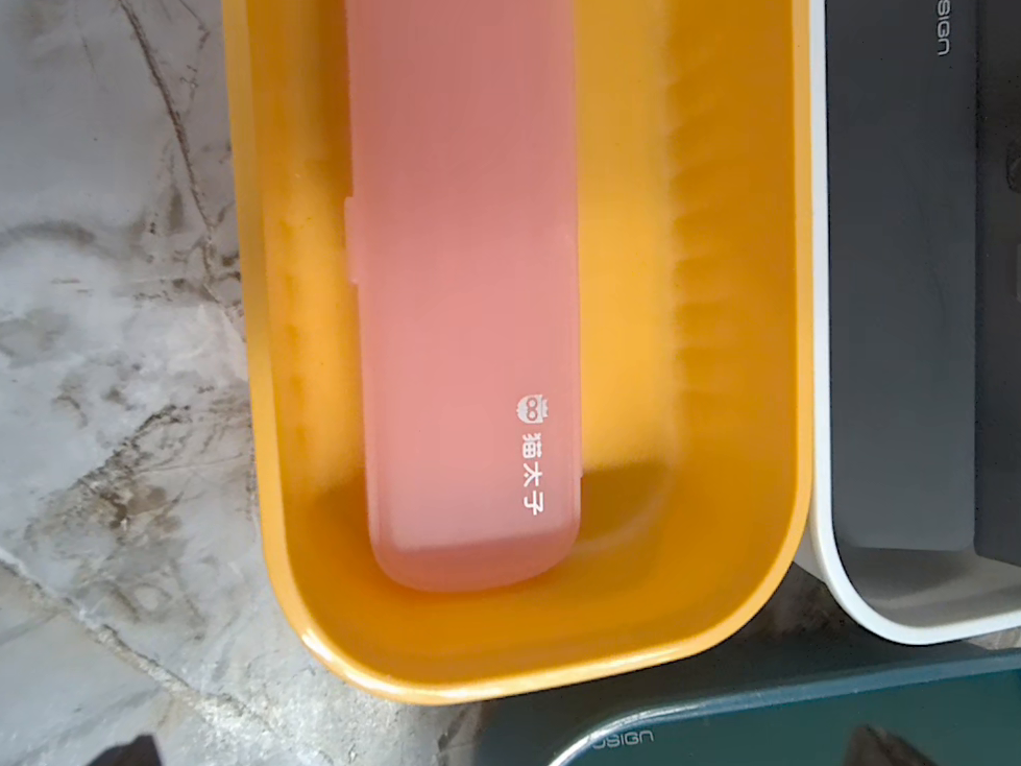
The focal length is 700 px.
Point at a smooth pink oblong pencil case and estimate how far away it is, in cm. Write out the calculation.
Pixel: (456, 235)
Edge pixels: (345, 227), (578, 223)
Apparent span = √((578 − 345)² + (227 − 223)²) = 233 px
True span ≈ 7.6 cm
Distance from the camera = focal length × true span / apparent span = 700 × 7.6 / 233 = 22.8 cm
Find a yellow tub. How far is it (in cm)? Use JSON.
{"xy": [250, 160], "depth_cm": 16.8}
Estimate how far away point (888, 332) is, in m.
0.248
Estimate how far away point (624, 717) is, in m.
0.206
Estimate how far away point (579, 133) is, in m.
0.255
